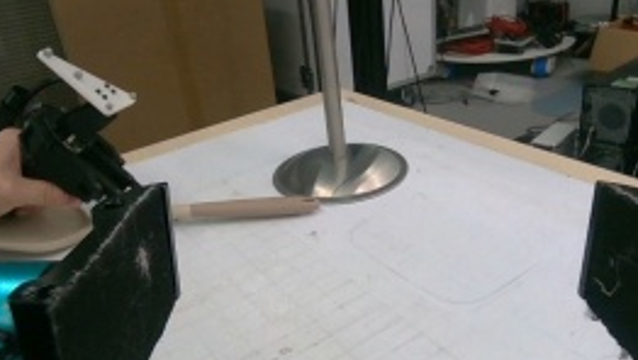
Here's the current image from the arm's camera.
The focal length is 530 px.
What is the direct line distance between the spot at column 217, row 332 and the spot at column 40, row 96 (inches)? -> 11.3 in
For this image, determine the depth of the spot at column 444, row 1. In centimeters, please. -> 344.7 cm
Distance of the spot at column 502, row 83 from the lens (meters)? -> 3.034 m
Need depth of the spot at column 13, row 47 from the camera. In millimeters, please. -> 2308 mm
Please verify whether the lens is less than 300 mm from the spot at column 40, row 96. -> no
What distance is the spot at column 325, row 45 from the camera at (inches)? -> 20.3 in
